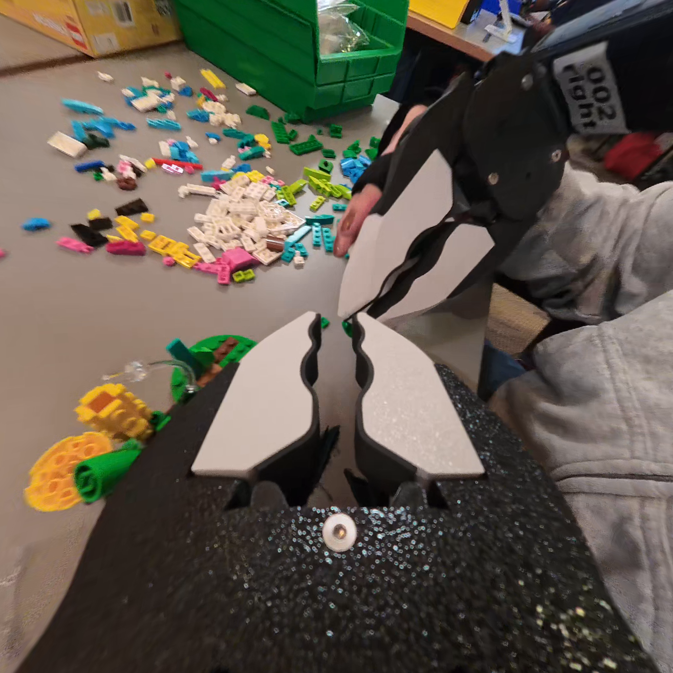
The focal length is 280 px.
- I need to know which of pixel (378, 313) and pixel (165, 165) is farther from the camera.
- pixel (165, 165)
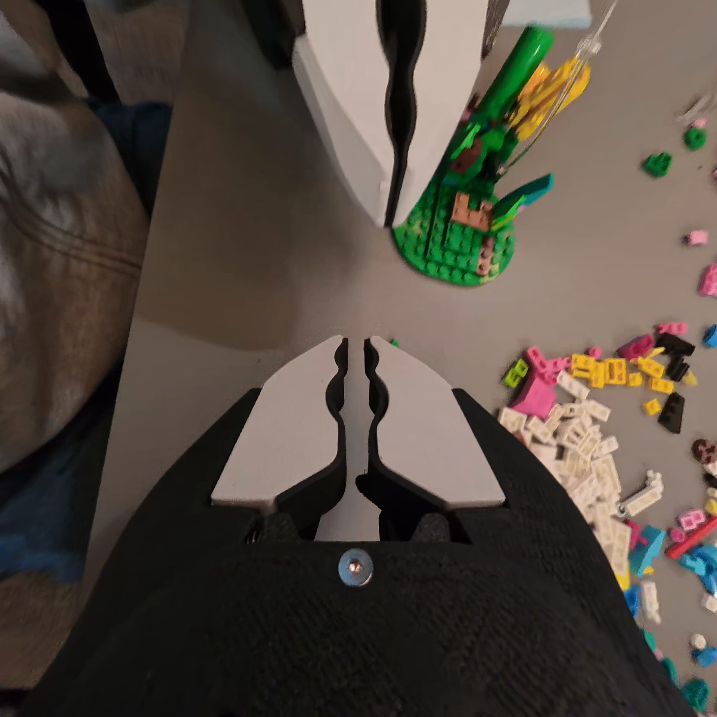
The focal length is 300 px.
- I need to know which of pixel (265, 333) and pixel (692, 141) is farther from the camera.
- pixel (692, 141)
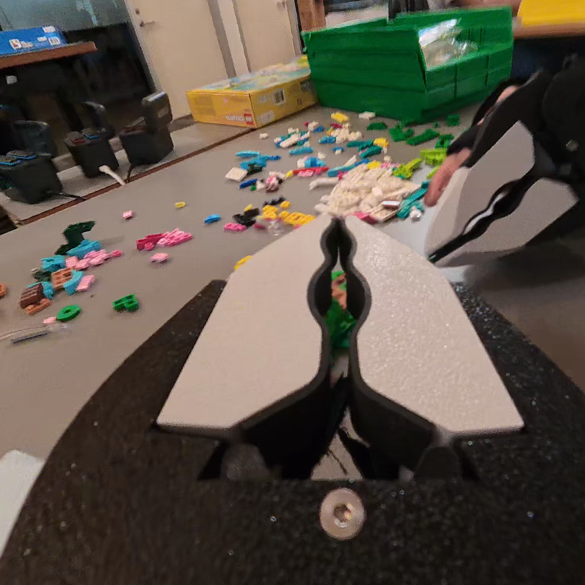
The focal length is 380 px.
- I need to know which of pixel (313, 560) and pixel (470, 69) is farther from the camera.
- pixel (470, 69)
